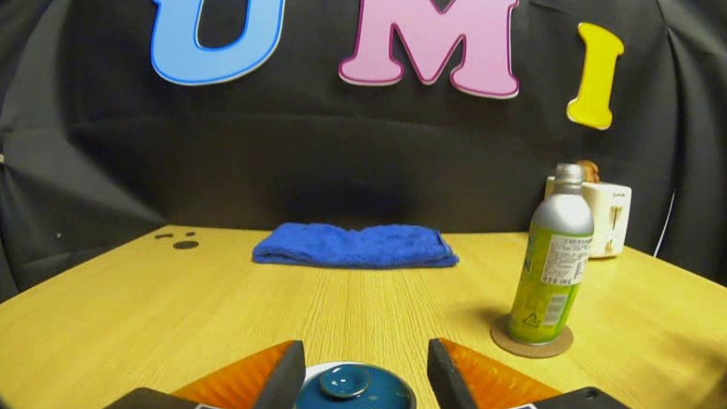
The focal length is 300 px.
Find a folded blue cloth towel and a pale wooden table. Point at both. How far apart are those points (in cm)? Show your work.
Folded blue cloth towel: pixel (355, 246), depth ≈ 54.0 cm
Pale wooden table: pixel (143, 315), depth ≈ 25.3 cm
Difference across the image ≈ 24.3 cm
Depth difference = 54.0 − 25.3 = 28.7 cm
Distance = √(difference across the image² + depth difference²) = √(24.3² + 28.7²) = 37.6 cm
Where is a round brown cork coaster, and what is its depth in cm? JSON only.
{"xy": [535, 351], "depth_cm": 22.7}
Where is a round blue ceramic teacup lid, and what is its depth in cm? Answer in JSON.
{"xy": [353, 403], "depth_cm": 12.8}
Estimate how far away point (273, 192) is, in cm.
62.5
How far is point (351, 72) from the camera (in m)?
0.537
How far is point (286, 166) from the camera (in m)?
0.604
